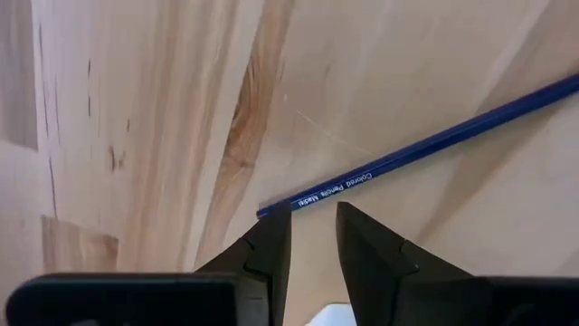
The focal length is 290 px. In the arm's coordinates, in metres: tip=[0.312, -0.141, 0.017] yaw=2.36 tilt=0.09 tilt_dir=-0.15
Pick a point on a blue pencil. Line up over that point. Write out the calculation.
Blue pencil: pixel (559, 90)
Going straight down, the gripper lands at: (318, 183)
Gap right in the image: about 0.090 m
Gap up in the image: about 0.043 m
Image right, in the arm's axes = (cos(yaw), sin(yaw)) = (cos(2.36), sin(2.36)) = (-0.710, 0.704)
Image up, in the arm's axes = (-sin(yaw), cos(yaw)) = (-0.704, -0.710)
Move = gap right * image right + gap up * image up = 0.090 * (-0.710, 0.704) + 0.043 * (-0.704, -0.710) = (-0.094, 0.033) m
Goal = tip + move = (0.312, -0.141) + (-0.094, 0.033) = (0.218, -0.108) m
Distance to move = sqrt((-0.094)^2 + 0.033^2) = 0.100 m
Lined up before moving (within 0.02 m)? 0.100 >= 0.02, so no
